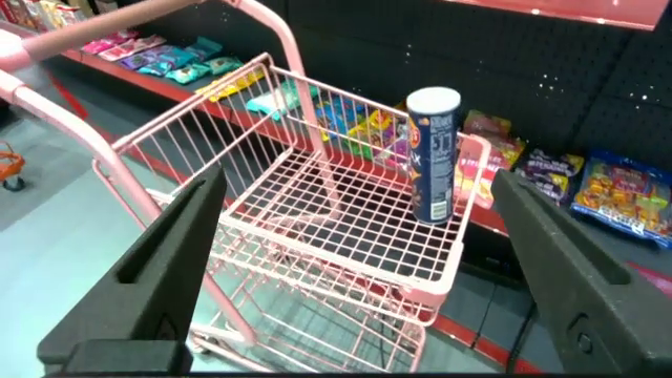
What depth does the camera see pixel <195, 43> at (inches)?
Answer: Roughly 50.0 in.
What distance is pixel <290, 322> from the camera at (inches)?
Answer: Roughly 39.9 in.
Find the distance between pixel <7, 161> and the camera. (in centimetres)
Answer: Roughly 182.2 cm.
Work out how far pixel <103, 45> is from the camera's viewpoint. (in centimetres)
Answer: Roughly 132.6 cm.
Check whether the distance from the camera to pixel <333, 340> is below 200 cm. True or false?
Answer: True.
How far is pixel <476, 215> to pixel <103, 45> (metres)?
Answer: Roughly 1.487 m.
